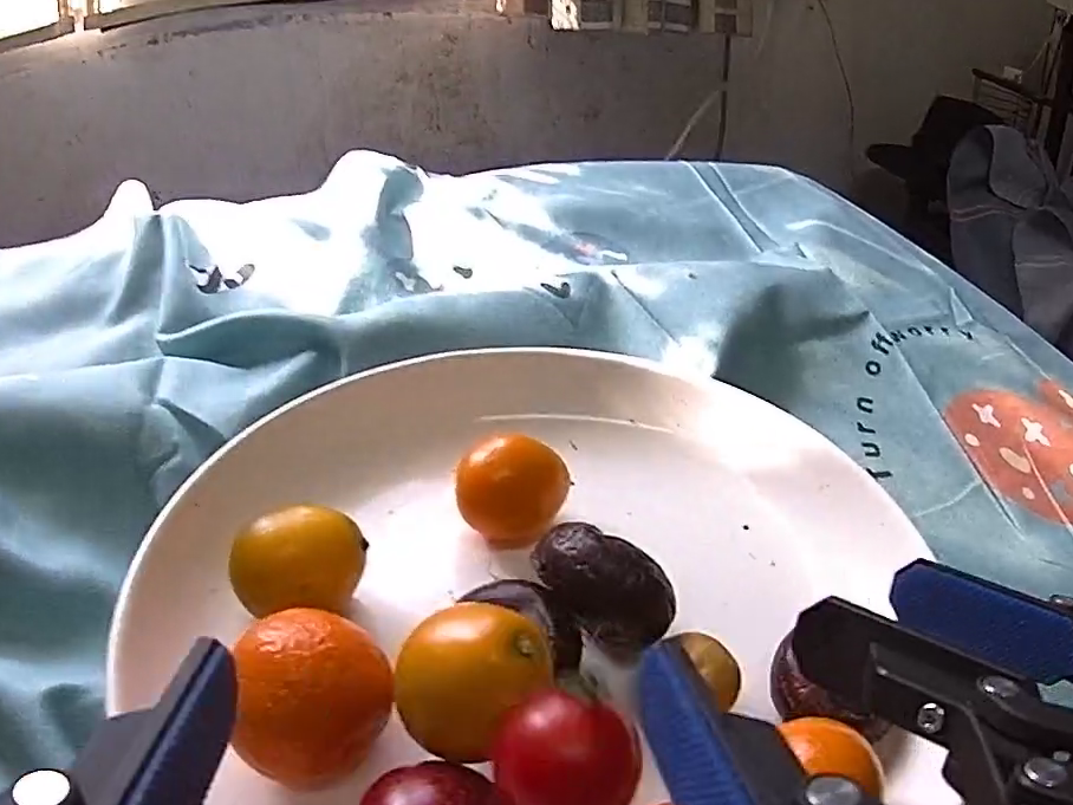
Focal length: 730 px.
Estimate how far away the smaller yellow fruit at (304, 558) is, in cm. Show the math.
Physical size ≈ 4.1 cm
Edges: (228, 564), (366, 555)
Size in the image = √((366 − 228)² + (564 − 555)²) = 138 px
Distance = focal length × physical size ÷ size in the image = 730 × 4.1 ÷ 138 = 21.7 cm
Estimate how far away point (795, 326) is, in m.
0.329
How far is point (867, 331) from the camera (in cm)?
32.8
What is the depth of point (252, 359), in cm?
31.5
